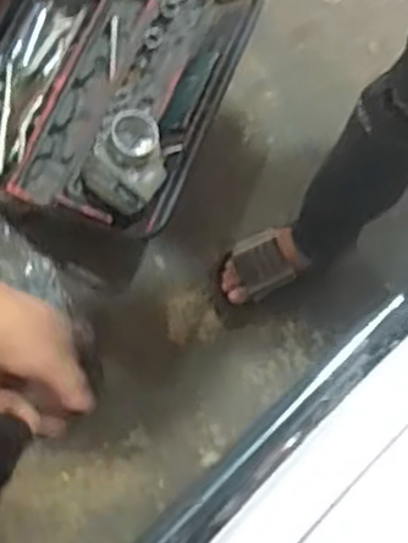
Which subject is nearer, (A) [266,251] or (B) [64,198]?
(B) [64,198]

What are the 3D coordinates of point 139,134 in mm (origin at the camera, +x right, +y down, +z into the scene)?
(-100, -215, 1384)

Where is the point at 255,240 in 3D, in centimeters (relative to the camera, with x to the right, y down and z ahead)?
(8.8, -5.3, 153.6)

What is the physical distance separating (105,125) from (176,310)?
350mm

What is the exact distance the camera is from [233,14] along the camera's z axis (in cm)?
153.4

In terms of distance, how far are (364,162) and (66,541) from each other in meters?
0.74

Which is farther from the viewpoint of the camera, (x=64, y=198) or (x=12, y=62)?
(x=12, y=62)

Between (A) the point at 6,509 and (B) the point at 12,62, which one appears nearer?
(A) the point at 6,509

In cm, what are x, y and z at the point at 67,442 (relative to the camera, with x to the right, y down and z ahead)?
(-22.5, 28.1, 147.7)

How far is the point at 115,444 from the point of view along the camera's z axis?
4.849ft

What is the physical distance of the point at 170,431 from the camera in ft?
4.88

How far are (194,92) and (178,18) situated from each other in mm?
154

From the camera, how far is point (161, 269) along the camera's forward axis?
1.55m

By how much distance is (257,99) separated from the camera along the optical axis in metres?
1.74

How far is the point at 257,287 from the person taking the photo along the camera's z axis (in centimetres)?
153.0

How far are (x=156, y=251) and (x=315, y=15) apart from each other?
21.05 inches

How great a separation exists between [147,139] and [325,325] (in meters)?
0.45

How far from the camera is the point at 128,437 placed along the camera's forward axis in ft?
4.87

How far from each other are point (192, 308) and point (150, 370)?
0.420 feet

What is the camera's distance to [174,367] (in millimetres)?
1531

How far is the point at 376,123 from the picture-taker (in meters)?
1.17
